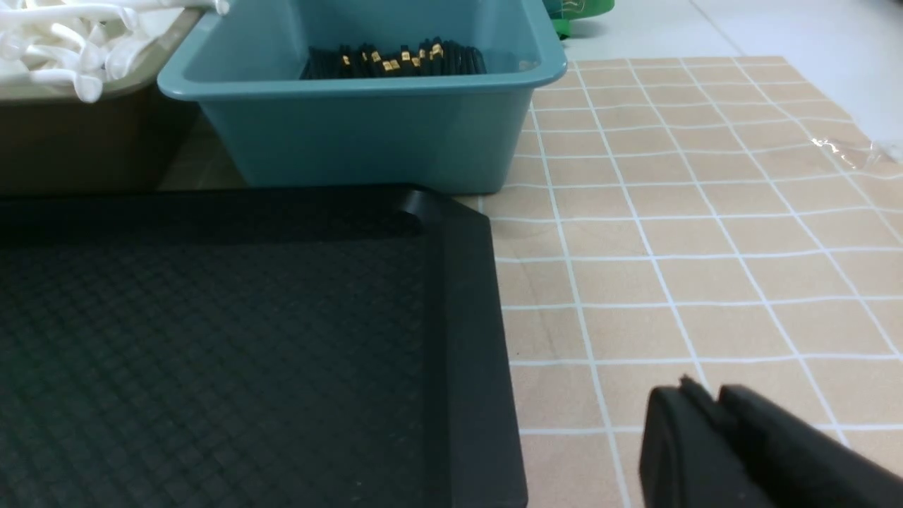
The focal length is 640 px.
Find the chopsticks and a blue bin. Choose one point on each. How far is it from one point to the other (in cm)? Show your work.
Chopsticks: pixel (396, 60), depth ≈ 57.1 cm
Blue bin: pixel (367, 134), depth ≈ 36.9 cm
Gap across the image ≈ 10.7 cm
Depth gap = 57.1 - 36.9 = 20.2 cm
Distance = √(gap across the image² + depth gap²) = √(10.7² + 20.2²) = 22.9 cm
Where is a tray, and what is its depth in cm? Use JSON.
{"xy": [211, 339], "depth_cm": 31.6}
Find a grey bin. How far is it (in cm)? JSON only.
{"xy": [78, 142], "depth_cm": 36.7}
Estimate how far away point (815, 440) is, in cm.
8.9
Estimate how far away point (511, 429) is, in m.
0.239
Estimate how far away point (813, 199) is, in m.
0.407
